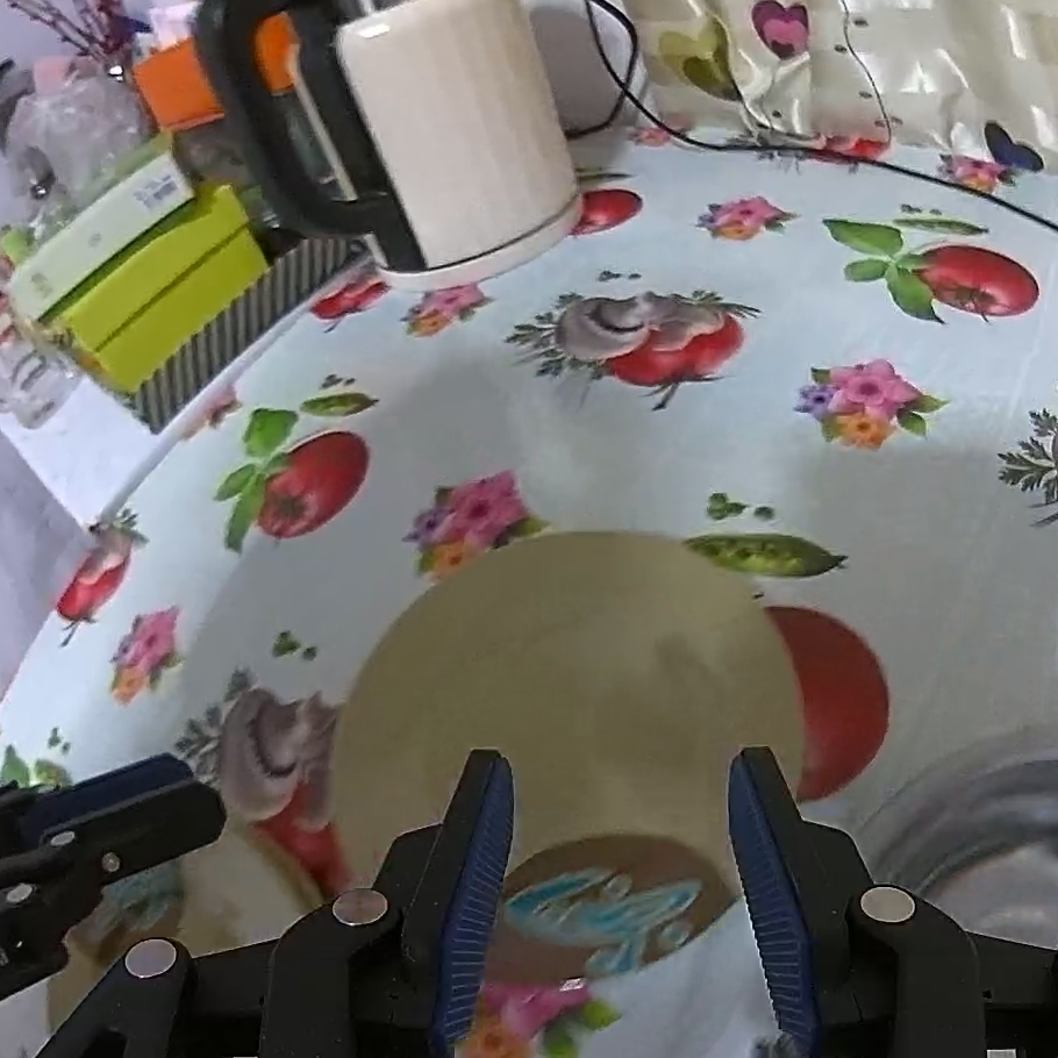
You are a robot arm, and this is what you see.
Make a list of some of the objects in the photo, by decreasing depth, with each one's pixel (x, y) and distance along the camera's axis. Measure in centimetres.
1. orange box: [172, 83], 42.2 cm
2. green box: [142, 307], 39.0 cm
3. round beige placemat: [620, 679], 22.5 cm

